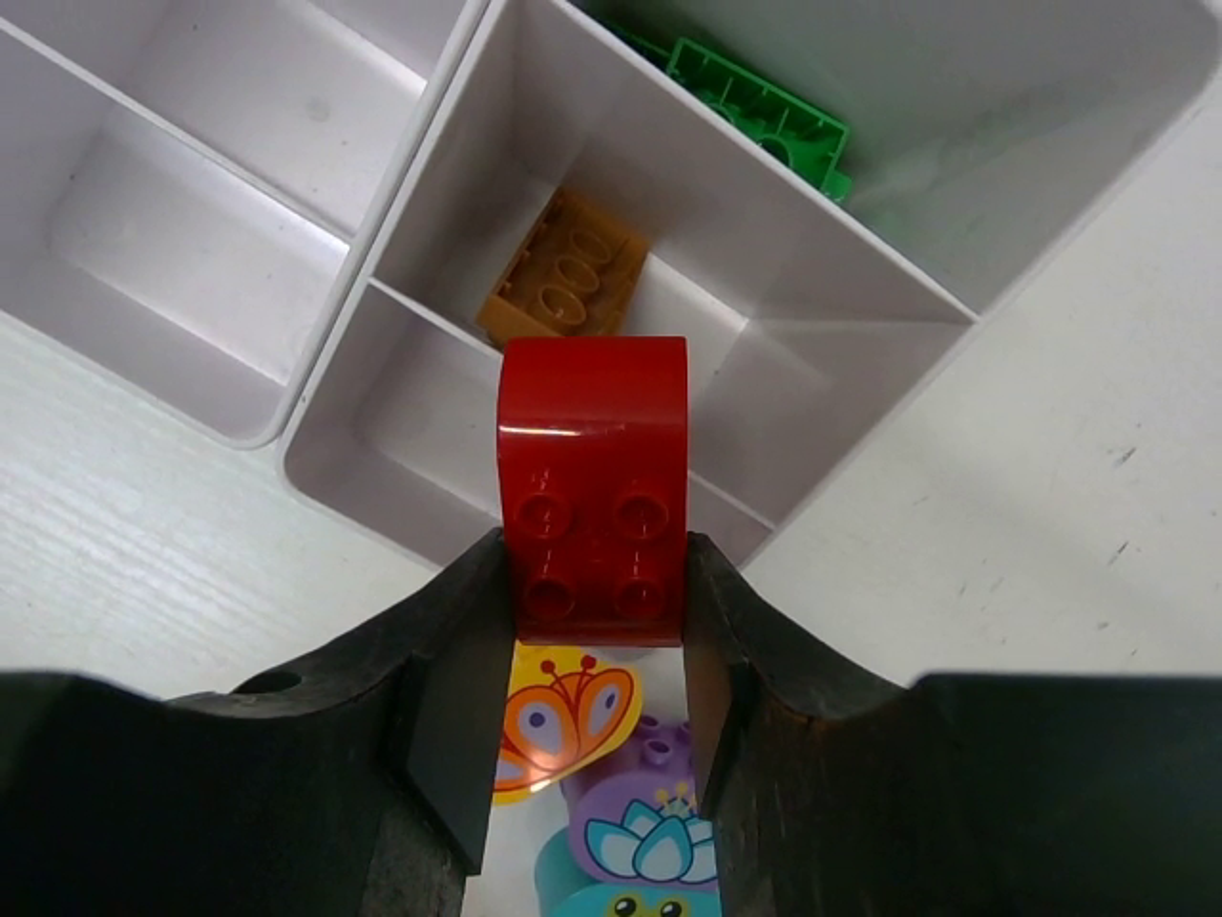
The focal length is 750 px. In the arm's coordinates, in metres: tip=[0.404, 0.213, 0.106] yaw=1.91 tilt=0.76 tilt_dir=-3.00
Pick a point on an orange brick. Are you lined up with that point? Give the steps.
Orange brick: at (564, 287)
Going straight down, the gripper lands at: (598, 549)
Gap right in the image: about -0.002 m
Gap up in the image: about 0.056 m
Image right, in the arm's axes = (cos(yaw), sin(yaw)) = (cos(1.91), sin(1.91)) = (-0.333, 0.943)
Image up, in the arm's axes = (-sin(yaw), cos(yaw)) = (-0.943, -0.333)
Move = gap right * image right + gap up * image up = -0.002 * (-0.333, 0.943) + 0.056 * (-0.943, -0.333) = (-0.052, -0.021) m
Goal = tip + move = (0.404, 0.213) + (-0.052, -0.021) = (0.352, 0.192) m
Length of the move = sqrt((-0.052)^2 + (-0.021)^2) = 0.056 m
Lined up (within 0.02 m)? 0.056 >= 0.02, so no
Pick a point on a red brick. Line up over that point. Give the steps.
Red brick: at (592, 469)
Going straight down, the gripper lands at: (598, 549)
Gap right in the image: about -0.004 m
Gap up in the image: about 0.019 m
Image right, in the arm's axes = (cos(yaw), sin(yaw)) = (cos(1.91), sin(1.91)) = (-0.333, 0.943)
Image up, in the arm's axes = (-sin(yaw), cos(yaw)) = (-0.943, -0.333)
Move = gap right * image right + gap up * image up = -0.004 * (-0.333, 0.943) + 0.019 * (-0.943, -0.333) = (-0.017, -0.010) m
Goal = tip + move = (0.404, 0.213) + (-0.017, -0.010) = (0.387, 0.203) m
Length of the move = sqrt((-0.017)^2 + (-0.010)^2) = 0.01972 m
Lined up to begin with (within 0.02 m)? 0.01972 < 0.02, so yes
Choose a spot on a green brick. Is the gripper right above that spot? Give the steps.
Green brick: at (764, 115)
Going straight down, the gripper lands at: (598, 549)
Gap right in the image: about 0.047 m
Gap up in the image: about 0.098 m
Image right, in the arm's axes = (cos(yaw), sin(yaw)) = (cos(1.91), sin(1.91)) = (-0.333, 0.943)
Image up, in the arm's axes = (-sin(yaw), cos(yaw)) = (-0.943, -0.333)
Move = gap right * image right + gap up * image up = 0.047 * (-0.333, 0.943) + 0.098 * (-0.943, -0.333) = (-0.108, 0.012) m
Goal = tip + move = (0.404, 0.213) + (-0.108, 0.012) = (0.296, 0.225) m
Length of the move = sqrt((-0.108)^2 + 0.012^2) = 0.109 m
Lined up (within 0.02 m)? 0.109 >= 0.02, so no
